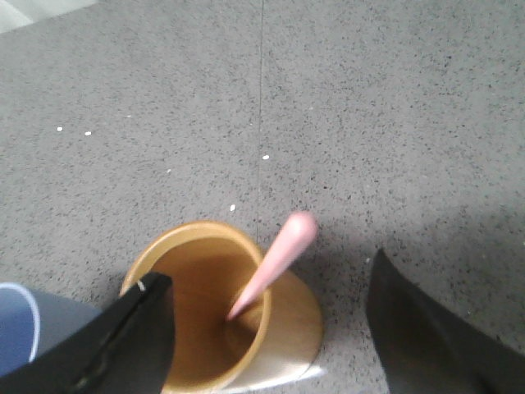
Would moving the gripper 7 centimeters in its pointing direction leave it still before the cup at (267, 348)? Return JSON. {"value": false}
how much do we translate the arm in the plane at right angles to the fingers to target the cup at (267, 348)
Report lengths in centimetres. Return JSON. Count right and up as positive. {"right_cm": 0.0, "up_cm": -6.1}
